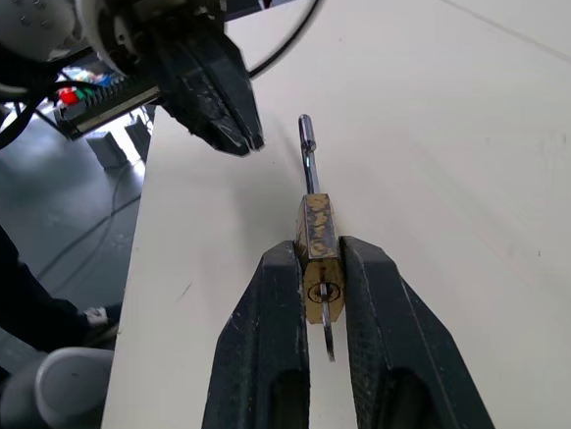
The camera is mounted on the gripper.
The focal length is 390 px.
So how far away from us is the key at pixel (328, 328) in this picture, in millimeters? Return JSON. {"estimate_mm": 96}
Which one's further back, point (239, 223) or point (313, 219)? Return JSON. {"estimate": "point (239, 223)"}
Kindly provide the distance between the key at pixel (328, 328) and point (222, 201). (in millimeters) Return JSON. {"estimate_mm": 195}
When you look at this picture and think about how far things are from the camera, which would you say is nearer, point (124, 413) or point (210, 232)? Return JSON. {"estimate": "point (124, 413)"}
Which object, point (222, 201) or point (387, 275), has more distance to the camera? Return JSON. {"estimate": "point (222, 201)"}
Give the depth of point (249, 229) relative to the camera. (in millimeters) Return JSON. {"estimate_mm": 253}
Estimate the true distance between point (124, 413) and point (210, 232). (in millimeters) Return JSON. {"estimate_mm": 117}
